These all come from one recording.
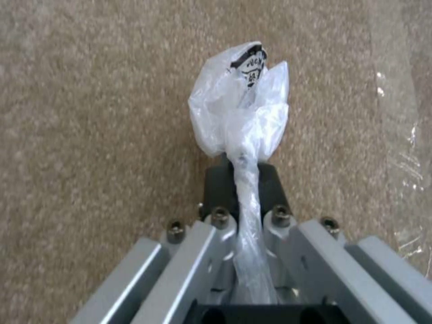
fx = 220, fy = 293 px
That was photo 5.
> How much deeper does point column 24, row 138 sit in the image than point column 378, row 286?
I'd say 0.067 meters.
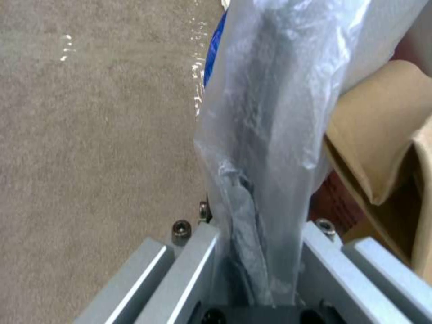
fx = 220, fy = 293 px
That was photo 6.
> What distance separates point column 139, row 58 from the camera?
Close to 0.449 meters.
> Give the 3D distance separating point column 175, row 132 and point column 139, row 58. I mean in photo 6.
I get 0.140 meters.
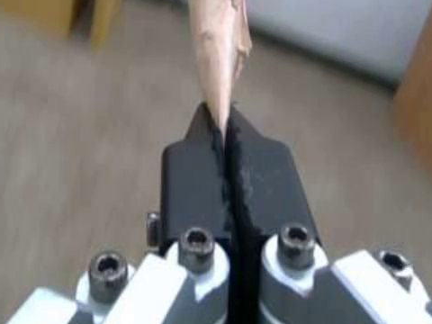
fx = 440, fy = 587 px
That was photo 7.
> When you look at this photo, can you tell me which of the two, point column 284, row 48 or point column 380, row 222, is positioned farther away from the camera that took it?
It's point column 284, row 48.
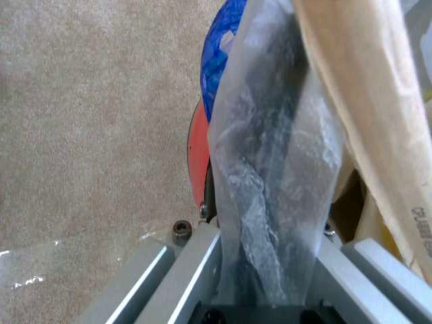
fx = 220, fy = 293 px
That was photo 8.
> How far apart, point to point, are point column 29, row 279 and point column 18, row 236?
Roughly 0.052 meters.
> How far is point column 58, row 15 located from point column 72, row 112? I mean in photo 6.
About 0.162 meters apart.
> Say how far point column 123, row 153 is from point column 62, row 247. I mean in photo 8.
~0.144 meters
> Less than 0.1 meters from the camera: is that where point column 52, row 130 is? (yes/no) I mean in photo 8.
No
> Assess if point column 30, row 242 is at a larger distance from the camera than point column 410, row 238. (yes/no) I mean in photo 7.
No
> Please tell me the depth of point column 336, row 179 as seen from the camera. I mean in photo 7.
It's roughly 0.949 meters from the lens.
